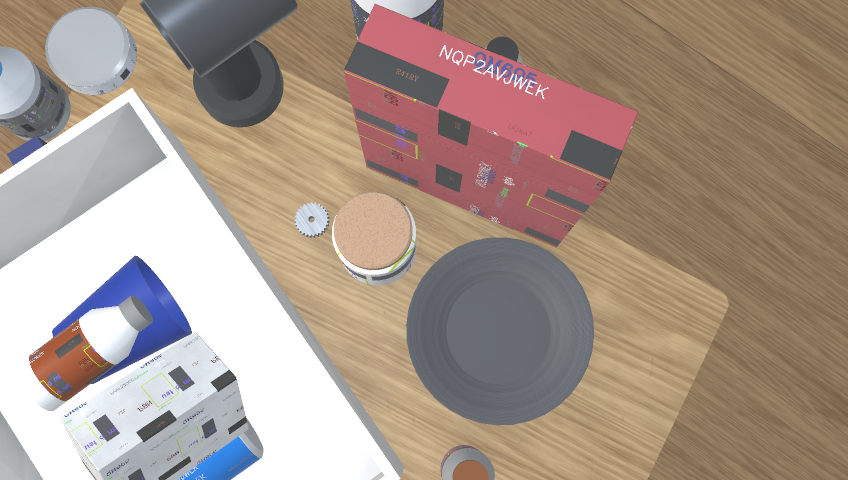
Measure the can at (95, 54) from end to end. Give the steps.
True size ≈ 8.9 cm
Opposite edges: (59, 18), (123, 83)
Size in pixels = √((123 - 59)² + (83 - 18)²) = 91 px
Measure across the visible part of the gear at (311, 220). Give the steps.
True size ≈ 3.2 cm
Opposite edges: (308, 235), (316, 204)
Size in pixels = √((316 - 308)² + (235 - 204)²) = 32 px
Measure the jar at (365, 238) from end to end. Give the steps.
True size ≈ 7.5 cm
Opposite edges: (332, 238), (415, 238)
Size in pixels = 415 - 332 = 83 px
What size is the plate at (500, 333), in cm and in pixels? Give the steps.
True size ≈ 18.1 cm
Opposite edges: (500, 237), (500, 424)
Size in pixels = 424 - 237 = 187 px
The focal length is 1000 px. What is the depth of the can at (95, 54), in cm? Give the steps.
Depth = focal length · true size / size in pixels = 1000 · 8.9 / 91 = 97.8 cm
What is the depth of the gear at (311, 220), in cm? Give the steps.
Depth = focal length · true size / size in pixels = 1000 · 3.2 / 32 = 100.0 cm
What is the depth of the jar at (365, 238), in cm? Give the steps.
Depth = focal length · true size / size in pixels = 1000 · 7.5 / 83 = 90.4 cm
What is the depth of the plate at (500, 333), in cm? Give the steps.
Depth = focal length · true size / size in pixels = 1000 · 18.1 / 187 = 96.8 cm
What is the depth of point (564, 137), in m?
0.718
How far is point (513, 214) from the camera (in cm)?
94.3
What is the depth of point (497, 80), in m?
0.725
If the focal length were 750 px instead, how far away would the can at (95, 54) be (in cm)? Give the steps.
Depth = focal length · true size / size in pixels = 750 · 8.9 / 91 = 73.4 cm
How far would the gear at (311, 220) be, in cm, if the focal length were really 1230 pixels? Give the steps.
Depth = focal length · true size / size in pixels = 1230 · 3.2 / 32 = 123.0 cm
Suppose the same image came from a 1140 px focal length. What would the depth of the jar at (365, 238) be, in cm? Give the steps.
Depth = focal length · true size / size in pixels = 1140 · 7.5 / 83 = 103.0 cm
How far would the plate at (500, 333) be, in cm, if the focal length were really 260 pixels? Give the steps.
Depth = focal length · true size / size in pixels = 260 · 18.1 / 187 = 25.2 cm
